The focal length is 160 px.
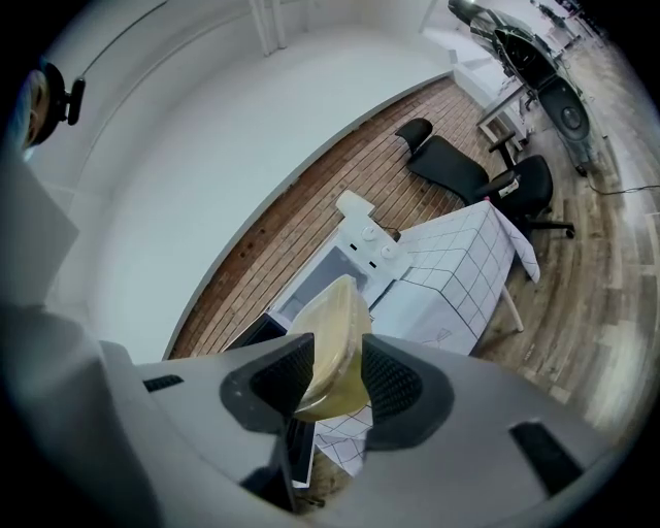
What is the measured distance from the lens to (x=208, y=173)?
0.726 m

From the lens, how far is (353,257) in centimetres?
46.1

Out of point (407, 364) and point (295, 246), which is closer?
point (407, 364)

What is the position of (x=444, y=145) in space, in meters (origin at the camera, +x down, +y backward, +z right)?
(-0.826, -0.826, 0.800)

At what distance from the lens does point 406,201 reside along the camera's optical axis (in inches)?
36.78

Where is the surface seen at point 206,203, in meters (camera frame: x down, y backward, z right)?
(-0.331, -0.729, -0.737)

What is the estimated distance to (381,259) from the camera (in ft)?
1.423

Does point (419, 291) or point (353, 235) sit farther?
point (353, 235)

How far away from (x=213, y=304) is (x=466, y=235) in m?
1.309

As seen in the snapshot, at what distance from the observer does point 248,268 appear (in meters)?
0.889

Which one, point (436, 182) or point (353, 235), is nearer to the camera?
point (353, 235)

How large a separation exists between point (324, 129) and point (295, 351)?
1.096 metres

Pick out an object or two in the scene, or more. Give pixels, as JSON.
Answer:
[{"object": "container", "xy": [332, 345]}]

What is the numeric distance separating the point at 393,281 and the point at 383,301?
80 mm

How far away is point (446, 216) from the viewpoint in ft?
1.552

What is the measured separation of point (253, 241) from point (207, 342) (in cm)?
82.6

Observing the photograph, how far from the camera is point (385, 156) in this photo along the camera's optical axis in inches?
36.74

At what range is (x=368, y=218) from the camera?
1.402 ft
